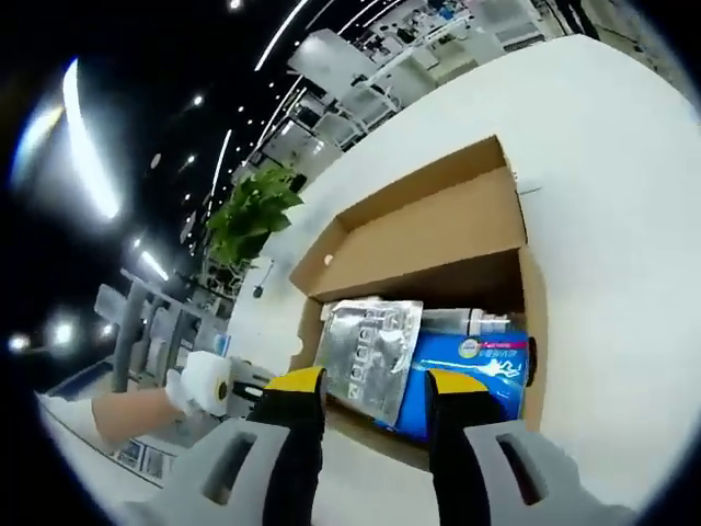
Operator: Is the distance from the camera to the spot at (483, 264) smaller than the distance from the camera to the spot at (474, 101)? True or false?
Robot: true
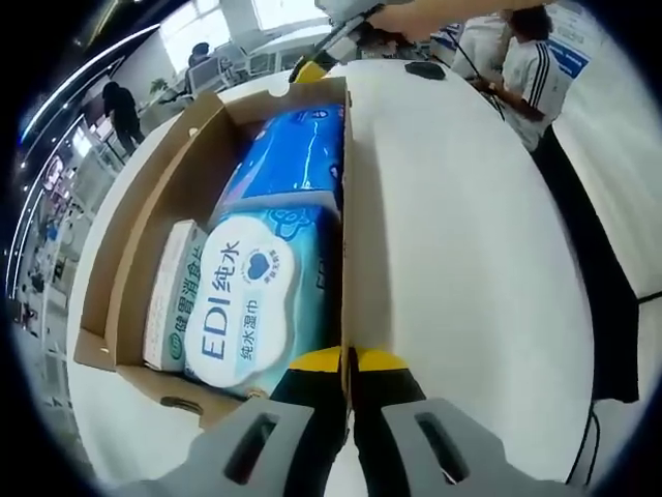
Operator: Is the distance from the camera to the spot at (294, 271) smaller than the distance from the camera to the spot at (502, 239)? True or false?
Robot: true
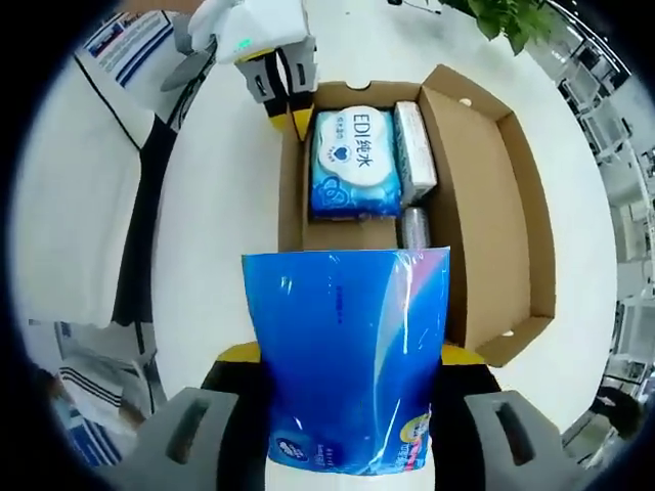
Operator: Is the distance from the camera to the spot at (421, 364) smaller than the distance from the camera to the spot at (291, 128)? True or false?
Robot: true
